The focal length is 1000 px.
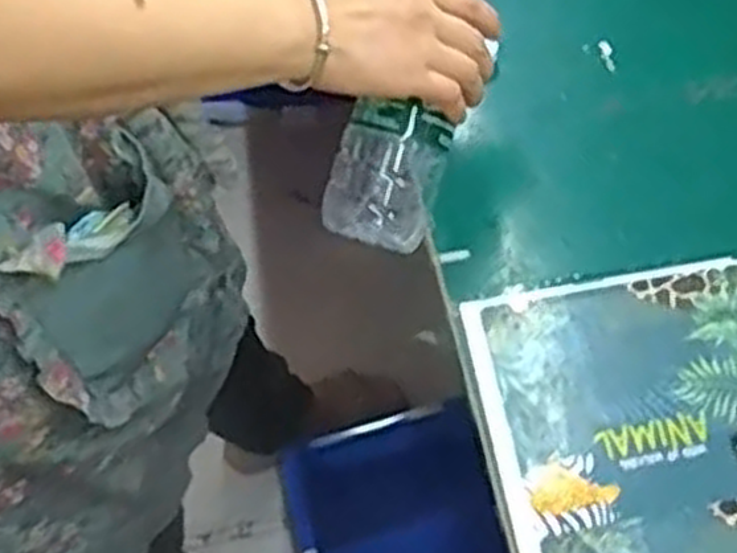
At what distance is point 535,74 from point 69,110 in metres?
0.37

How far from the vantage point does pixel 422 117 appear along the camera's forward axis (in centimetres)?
57.8

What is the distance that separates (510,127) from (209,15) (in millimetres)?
283

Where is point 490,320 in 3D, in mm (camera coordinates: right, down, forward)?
(70, 25, 561)

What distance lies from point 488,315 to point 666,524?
6.00 inches

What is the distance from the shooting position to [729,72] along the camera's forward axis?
67.8 centimetres

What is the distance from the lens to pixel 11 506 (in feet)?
2.15

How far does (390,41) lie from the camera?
1.668 feet

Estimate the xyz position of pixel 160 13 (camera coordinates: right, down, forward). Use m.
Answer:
(-0.084, -0.108, 0.415)

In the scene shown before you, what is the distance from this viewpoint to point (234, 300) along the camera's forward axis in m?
0.94

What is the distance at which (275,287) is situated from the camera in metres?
1.48

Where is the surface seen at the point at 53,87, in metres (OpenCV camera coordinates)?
(-0.121, -0.074, 0.398)

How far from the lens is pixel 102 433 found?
658 millimetres

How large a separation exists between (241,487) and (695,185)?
2.836ft

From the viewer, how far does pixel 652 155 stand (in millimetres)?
634

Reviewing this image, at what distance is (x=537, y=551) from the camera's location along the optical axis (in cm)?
47.3
